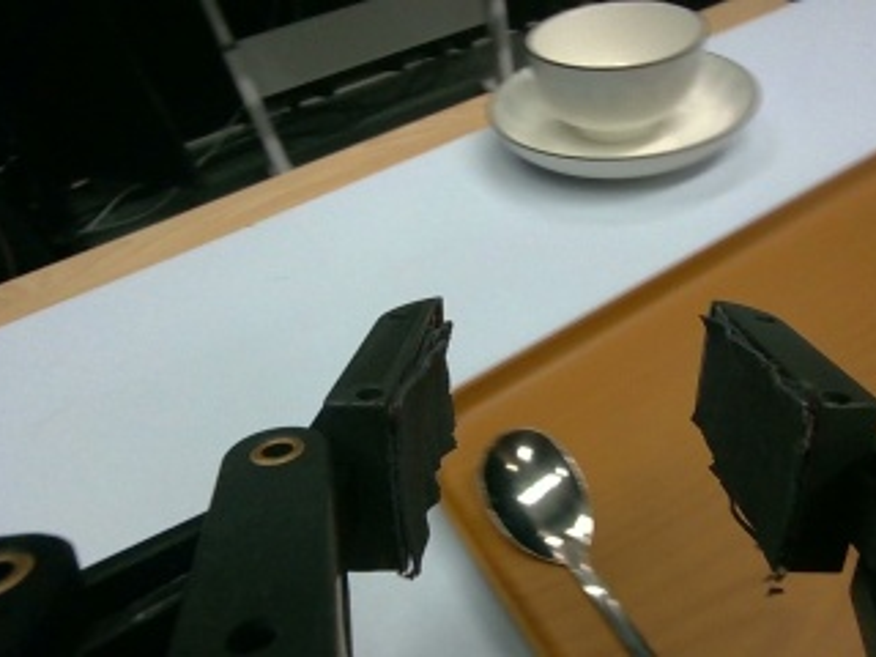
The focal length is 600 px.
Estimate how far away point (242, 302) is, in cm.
34.7
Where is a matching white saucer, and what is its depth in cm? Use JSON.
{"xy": [715, 110], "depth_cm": 40.8}
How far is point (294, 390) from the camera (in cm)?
29.3
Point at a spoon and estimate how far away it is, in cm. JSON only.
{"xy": [535, 480], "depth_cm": 23.0}
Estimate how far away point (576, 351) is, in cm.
28.1
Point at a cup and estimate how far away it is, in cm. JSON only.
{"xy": [614, 50], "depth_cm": 42.4}
